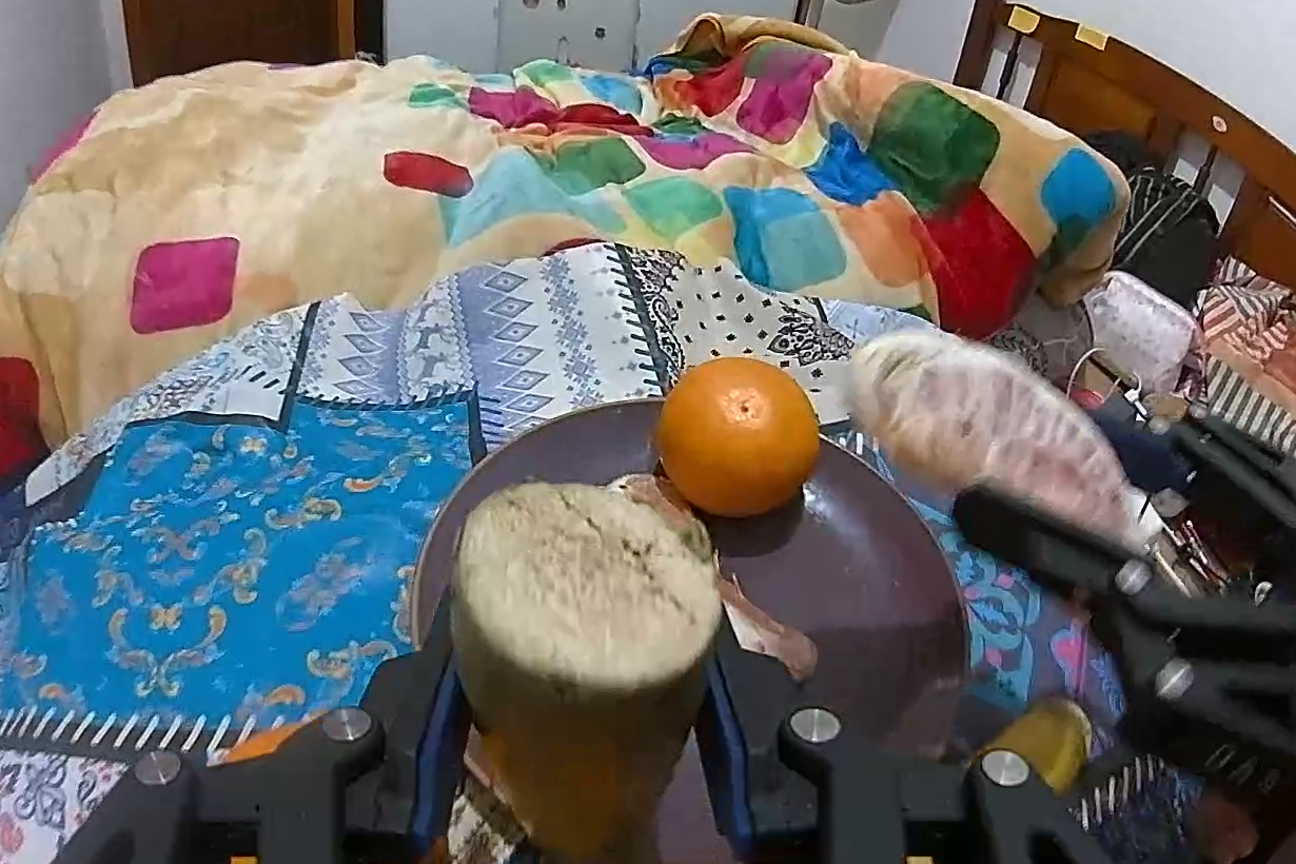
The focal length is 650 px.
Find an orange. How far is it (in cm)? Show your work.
Location: (737, 427)
Edges: (655, 437), (819, 437)
Apparent span = 819 - 655 = 164 px
Physical span ≈ 6.3 cm
Depth = focal length · physical span / apparent span = 650 · 6.3 / 164 = 25.0 cm
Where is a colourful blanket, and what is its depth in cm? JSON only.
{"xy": [233, 194], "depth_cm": 47.3}
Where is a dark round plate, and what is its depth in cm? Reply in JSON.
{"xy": [847, 565], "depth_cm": 23.7}
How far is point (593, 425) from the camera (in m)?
0.273
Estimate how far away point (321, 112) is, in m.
0.650
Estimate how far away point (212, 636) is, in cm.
20.2
